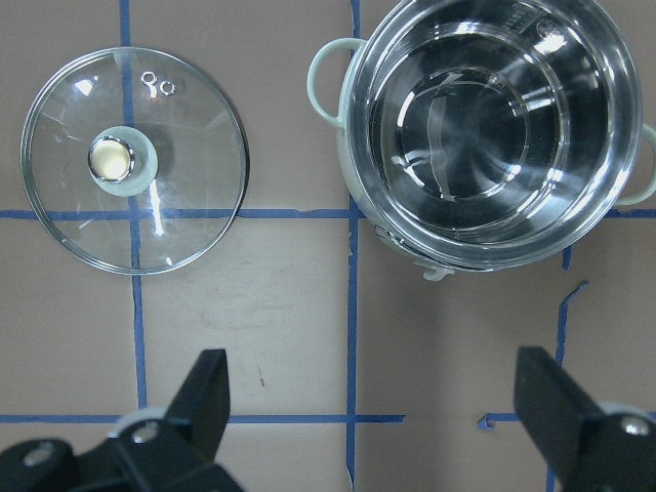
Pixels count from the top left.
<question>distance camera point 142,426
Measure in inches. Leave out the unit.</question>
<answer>3.9</answer>
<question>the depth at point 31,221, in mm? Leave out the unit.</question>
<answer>518</answer>
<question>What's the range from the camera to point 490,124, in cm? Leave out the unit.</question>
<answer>47.4</answer>
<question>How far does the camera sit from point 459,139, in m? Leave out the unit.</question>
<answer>0.477</answer>
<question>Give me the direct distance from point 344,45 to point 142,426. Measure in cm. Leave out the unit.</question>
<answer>34.6</answer>
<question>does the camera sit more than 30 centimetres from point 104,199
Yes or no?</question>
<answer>yes</answer>
